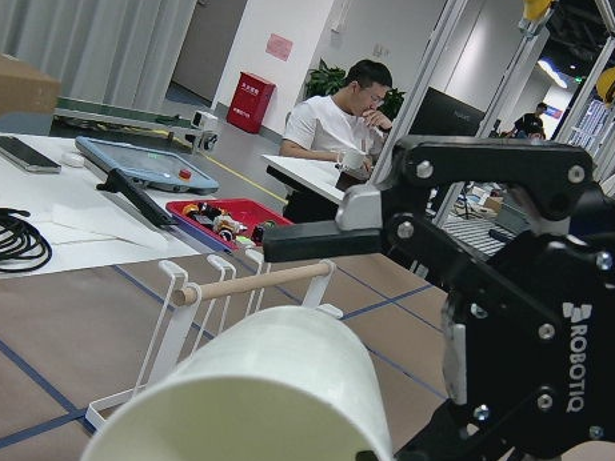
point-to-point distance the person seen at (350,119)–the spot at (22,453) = 2.6 meters
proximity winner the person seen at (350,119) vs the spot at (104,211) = the spot at (104,211)
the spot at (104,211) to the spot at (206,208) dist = 0.2 meters
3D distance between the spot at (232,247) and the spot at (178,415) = 1.1 meters
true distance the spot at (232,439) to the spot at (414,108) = 1.2 meters
